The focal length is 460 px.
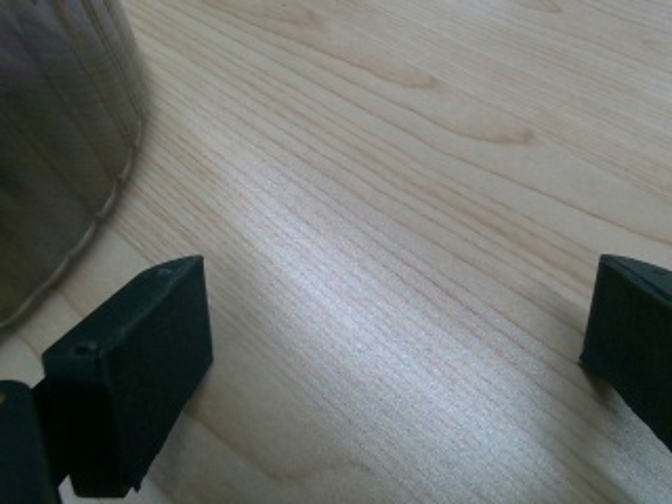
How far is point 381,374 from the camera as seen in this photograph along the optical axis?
0.097 meters

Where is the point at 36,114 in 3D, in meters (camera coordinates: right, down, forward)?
(-0.061, -0.028, 0.095)

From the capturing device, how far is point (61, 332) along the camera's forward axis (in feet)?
0.346

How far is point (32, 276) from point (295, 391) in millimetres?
65

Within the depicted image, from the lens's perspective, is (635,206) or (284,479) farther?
(635,206)

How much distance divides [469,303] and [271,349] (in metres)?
0.046

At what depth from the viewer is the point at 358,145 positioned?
12.7 cm

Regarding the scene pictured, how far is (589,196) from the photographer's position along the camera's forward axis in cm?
11.5

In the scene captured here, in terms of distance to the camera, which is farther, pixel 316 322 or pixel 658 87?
pixel 658 87

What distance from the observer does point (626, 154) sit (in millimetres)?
121

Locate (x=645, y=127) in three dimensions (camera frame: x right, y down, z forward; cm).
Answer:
(8.9, -3.6, 12.6)

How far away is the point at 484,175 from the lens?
4.73 inches

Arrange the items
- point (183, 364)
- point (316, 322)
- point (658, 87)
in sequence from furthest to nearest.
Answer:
1. point (658, 87)
2. point (316, 322)
3. point (183, 364)

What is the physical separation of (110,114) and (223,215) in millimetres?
36

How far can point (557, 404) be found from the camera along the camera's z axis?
9.2 centimetres

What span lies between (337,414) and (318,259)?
36 mm

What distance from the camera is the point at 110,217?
12.0 cm
